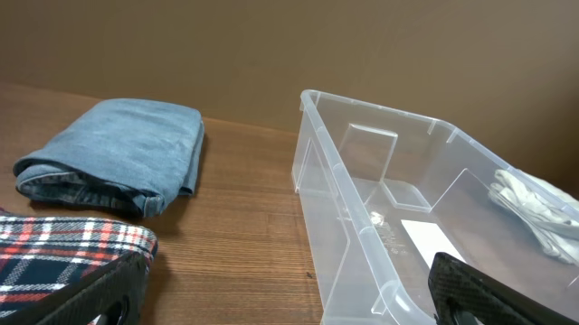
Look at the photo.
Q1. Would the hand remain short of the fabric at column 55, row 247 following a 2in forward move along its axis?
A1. Yes.

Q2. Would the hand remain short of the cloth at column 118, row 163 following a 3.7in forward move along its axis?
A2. Yes.

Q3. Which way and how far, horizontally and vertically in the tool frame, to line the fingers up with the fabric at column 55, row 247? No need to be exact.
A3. It's 18cm left and 9cm down.

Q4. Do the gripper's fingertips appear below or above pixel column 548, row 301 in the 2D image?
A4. The gripper's fingertips appear above pixel column 548, row 301 in the 2D image.

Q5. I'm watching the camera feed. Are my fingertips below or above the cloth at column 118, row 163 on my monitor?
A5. The fingertips appear below the cloth at column 118, row 163 in the frame.

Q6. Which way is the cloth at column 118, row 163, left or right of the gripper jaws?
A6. Confirmed: left.

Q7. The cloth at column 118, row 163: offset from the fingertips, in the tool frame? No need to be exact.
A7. Go 19cm left, 7cm down and 22cm forward.

